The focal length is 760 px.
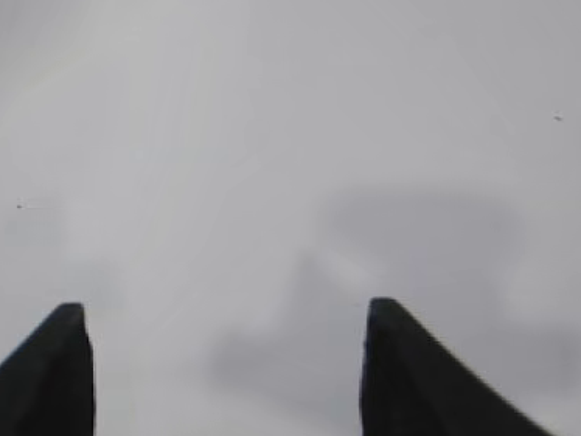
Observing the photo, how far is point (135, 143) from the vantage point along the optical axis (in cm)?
41.1

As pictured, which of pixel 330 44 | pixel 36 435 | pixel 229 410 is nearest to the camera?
pixel 36 435

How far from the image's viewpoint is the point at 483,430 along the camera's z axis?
3.32 inches

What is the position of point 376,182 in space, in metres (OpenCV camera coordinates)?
(0.046, -0.019, 0.410)

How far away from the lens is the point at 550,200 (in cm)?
41.2

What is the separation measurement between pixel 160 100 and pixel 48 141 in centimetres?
6.8

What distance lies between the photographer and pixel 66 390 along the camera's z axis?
9.9cm

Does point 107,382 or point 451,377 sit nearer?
point 451,377

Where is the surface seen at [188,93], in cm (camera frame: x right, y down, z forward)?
(-5.9, -7.2, 43.5)

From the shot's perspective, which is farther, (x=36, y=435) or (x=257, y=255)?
(x=257, y=255)

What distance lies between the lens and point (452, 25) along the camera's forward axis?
0.49m

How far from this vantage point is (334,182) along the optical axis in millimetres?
407

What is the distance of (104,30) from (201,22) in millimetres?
60

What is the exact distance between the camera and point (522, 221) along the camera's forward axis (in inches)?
15.86

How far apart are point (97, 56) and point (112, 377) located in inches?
8.07

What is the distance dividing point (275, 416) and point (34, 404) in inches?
10.00

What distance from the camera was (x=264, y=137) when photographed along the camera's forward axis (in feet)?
1.38

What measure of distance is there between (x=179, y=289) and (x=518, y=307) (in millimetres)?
161

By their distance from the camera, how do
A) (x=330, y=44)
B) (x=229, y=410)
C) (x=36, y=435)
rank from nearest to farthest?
(x=36, y=435) < (x=229, y=410) < (x=330, y=44)

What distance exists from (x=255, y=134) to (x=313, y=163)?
1.46 inches

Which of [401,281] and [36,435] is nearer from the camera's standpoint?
[36,435]

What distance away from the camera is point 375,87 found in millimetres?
450

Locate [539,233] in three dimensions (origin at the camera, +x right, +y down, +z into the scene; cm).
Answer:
(12.6, 0.8, 39.9)
